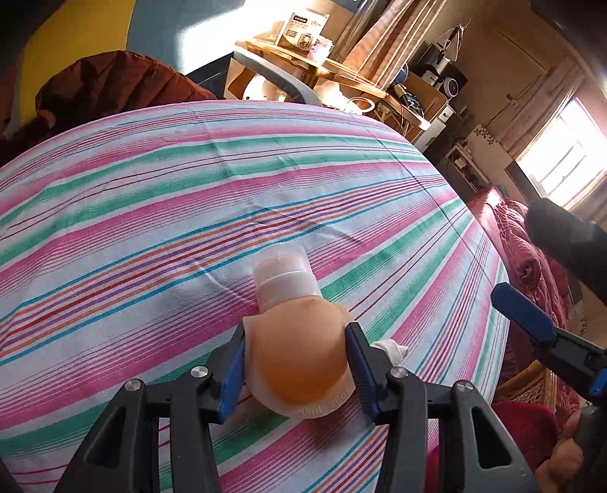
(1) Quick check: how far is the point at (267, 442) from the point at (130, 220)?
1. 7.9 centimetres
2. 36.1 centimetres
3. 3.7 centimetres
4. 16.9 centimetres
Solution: 4
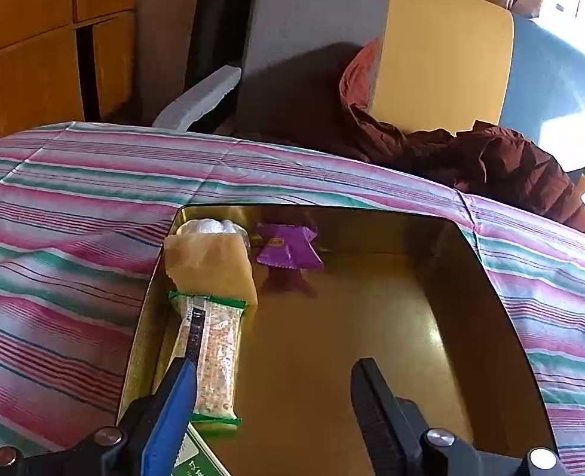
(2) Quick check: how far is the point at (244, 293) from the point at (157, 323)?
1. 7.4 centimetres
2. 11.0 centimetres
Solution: 1
